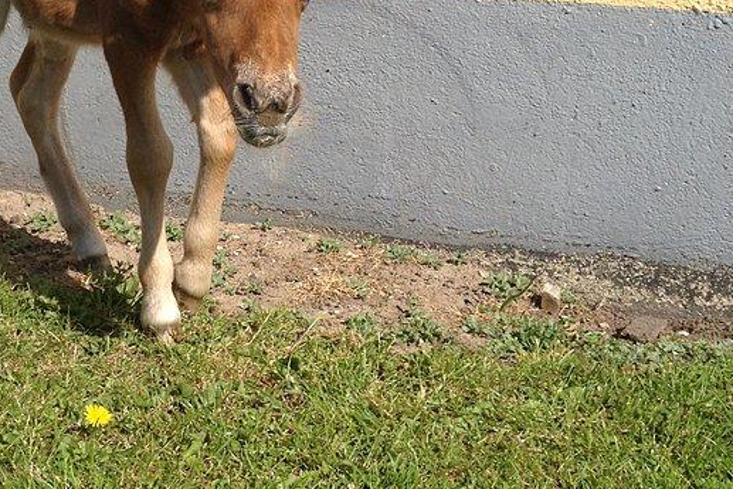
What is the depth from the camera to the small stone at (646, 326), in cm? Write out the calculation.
Edges: (619, 327), (669, 330)
True size across the view ≈ 18.4 cm
Apparent size = √((669 − 619)² + (330 − 327)²) = 50 px
Focal length ≈ 1240 px
Distance from the camera = focal length × true size ÷ apparent size = 1240 × 18.4 ÷ 50 = 456.3 cm
